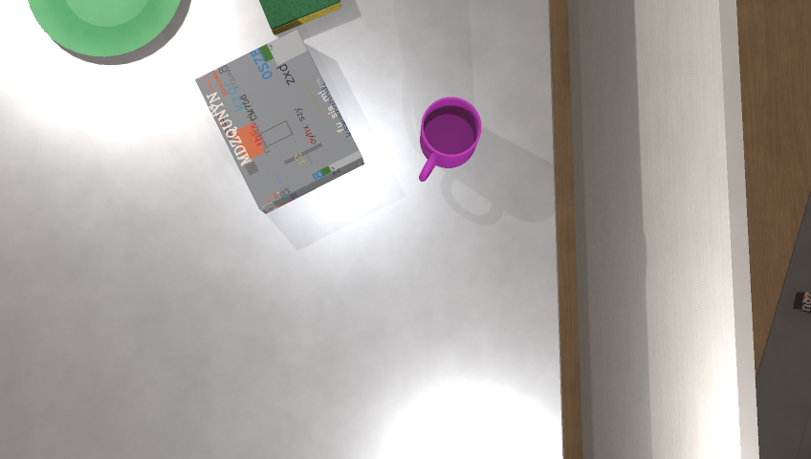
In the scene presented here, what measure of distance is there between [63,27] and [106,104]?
12.5 cm

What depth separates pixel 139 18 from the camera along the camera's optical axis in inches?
54.18

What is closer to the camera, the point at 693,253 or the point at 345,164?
the point at 693,253

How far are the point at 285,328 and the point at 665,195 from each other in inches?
22.07

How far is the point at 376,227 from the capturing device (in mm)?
1355

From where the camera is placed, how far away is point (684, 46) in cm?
124.8

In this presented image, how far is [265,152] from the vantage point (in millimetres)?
1303

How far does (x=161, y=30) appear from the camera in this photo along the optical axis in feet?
4.470

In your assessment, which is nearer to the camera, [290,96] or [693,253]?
[693,253]

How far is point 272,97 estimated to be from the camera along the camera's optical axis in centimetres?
131.0

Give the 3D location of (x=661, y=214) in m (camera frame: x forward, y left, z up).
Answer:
(1.372, -0.363, 0.021)

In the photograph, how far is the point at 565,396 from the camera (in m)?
2.029

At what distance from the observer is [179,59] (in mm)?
1377

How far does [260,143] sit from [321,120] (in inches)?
3.49

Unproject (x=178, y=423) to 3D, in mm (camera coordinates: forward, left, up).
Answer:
(1329, 312, -266)

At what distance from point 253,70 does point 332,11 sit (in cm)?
15.4
